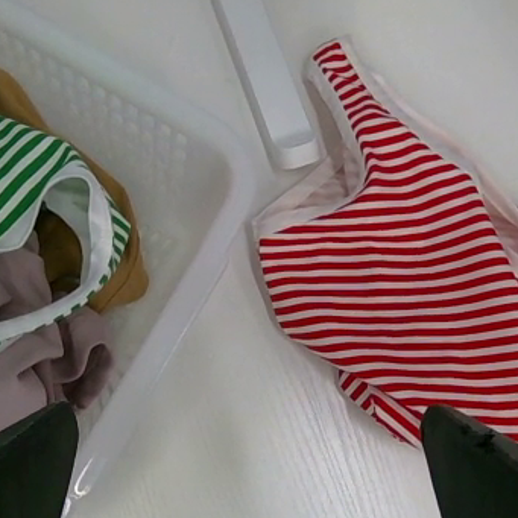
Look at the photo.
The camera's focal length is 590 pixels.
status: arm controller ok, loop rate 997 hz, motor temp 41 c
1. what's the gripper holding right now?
nothing that i can see between its fingers
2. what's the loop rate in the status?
997 hz
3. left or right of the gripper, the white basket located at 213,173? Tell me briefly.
For the white basket located at 213,173, it's left.
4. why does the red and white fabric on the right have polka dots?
it doesn't have polka dots, it has stripes.
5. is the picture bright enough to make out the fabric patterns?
yes, it's lit well enough that the patterns show clearly, though the image is a bit soft.
